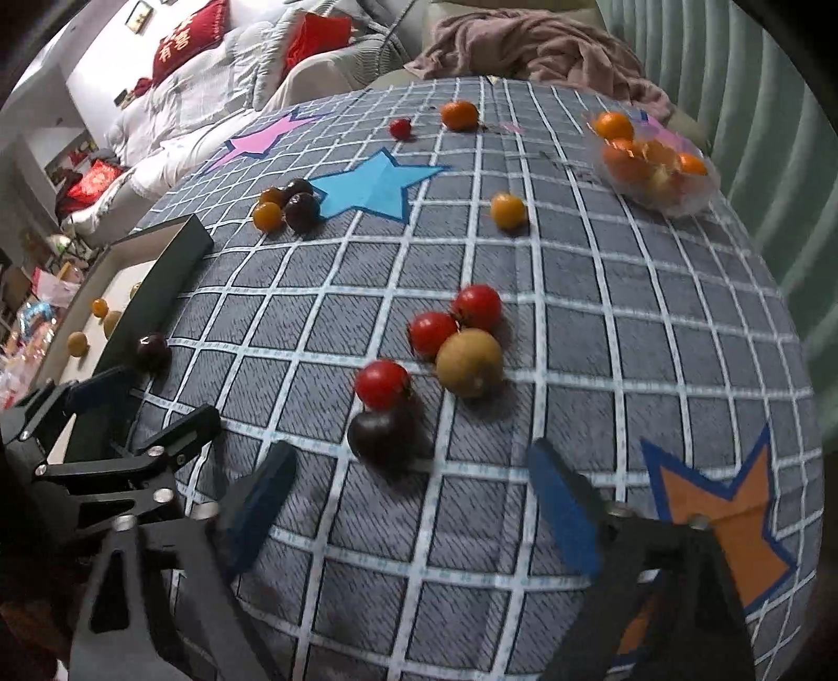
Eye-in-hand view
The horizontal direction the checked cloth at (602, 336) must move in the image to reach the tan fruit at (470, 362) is left.
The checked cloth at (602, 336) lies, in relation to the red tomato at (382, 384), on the right side of it in the image.
